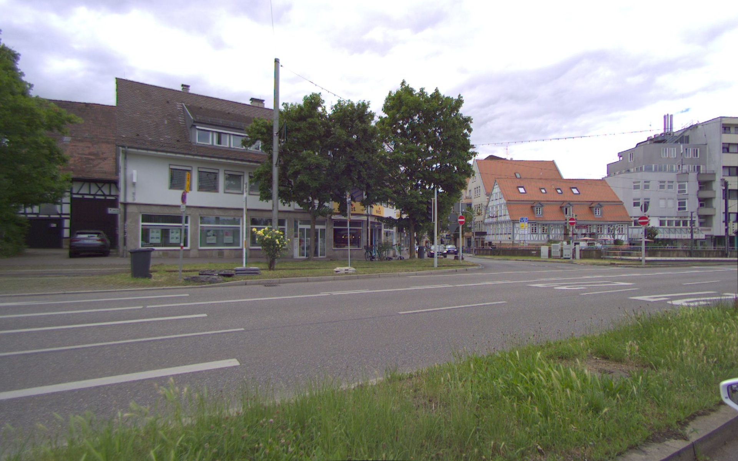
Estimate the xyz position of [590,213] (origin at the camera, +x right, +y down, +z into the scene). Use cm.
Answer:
(3279, -284, 5685)

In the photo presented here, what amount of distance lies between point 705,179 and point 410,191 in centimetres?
7112

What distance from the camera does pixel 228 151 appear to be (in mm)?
25404

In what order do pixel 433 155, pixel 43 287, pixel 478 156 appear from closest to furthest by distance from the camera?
pixel 43 287 < pixel 433 155 < pixel 478 156

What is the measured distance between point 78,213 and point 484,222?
5685 centimetres

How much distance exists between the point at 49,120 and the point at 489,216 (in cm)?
5789

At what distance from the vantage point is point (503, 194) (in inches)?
2292

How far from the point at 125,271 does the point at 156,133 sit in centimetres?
1259

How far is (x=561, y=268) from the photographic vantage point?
748 inches

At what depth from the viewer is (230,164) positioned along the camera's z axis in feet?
84.9

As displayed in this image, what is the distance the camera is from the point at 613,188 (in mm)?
68719

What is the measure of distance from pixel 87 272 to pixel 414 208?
1695cm

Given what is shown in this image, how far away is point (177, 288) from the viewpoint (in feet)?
33.6

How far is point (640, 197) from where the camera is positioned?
214 ft

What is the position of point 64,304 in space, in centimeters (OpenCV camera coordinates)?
(-638, 142, 787)

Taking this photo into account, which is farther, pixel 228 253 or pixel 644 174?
pixel 644 174

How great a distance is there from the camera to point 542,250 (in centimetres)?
3463

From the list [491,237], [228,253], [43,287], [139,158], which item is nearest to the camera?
[43,287]

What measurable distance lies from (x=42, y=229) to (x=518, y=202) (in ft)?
185

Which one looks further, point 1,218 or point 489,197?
point 489,197

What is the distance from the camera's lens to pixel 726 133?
6512cm

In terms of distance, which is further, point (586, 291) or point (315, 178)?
point (315, 178)

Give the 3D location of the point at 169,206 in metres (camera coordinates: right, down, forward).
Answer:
(-12.71, -1.63, 23.77)
